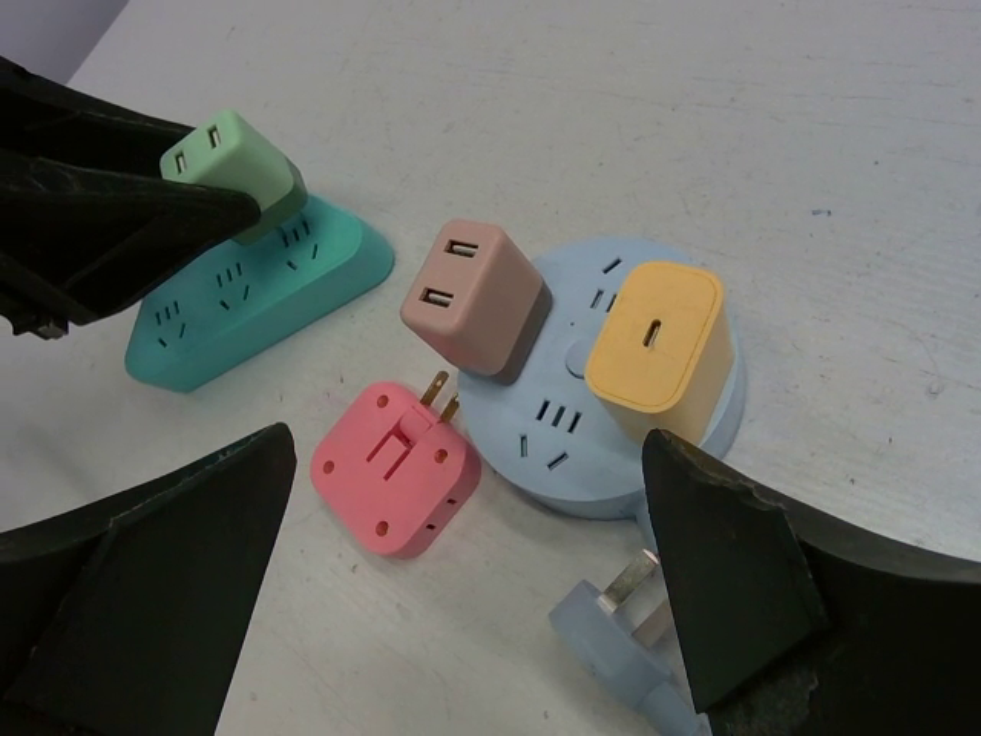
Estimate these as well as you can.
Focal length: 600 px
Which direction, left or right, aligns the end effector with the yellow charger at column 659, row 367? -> right
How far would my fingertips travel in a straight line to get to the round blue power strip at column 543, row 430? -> 2.4 inches
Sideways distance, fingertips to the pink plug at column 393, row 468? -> left: 1.3 inches
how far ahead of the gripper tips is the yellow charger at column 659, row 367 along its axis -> 0.7 inches
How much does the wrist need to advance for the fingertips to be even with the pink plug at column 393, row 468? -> 1.7 inches
